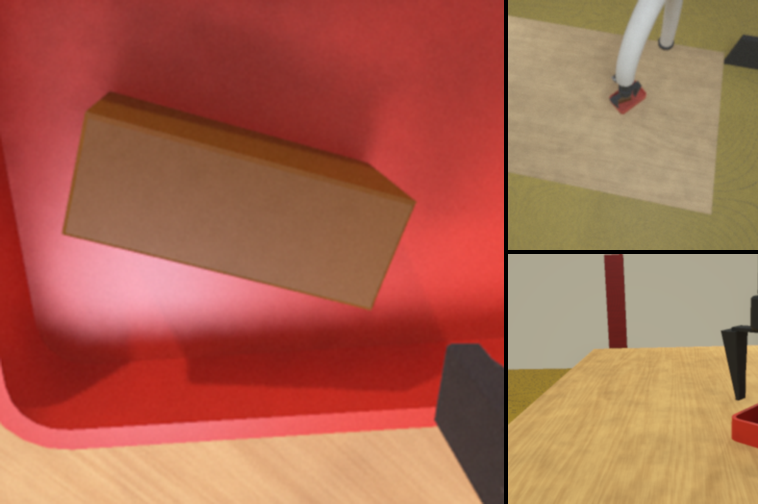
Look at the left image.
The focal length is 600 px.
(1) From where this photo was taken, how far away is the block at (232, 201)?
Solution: 11.8 cm
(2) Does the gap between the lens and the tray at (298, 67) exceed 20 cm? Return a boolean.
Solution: false
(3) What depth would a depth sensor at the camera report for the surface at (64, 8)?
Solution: 13.6 cm
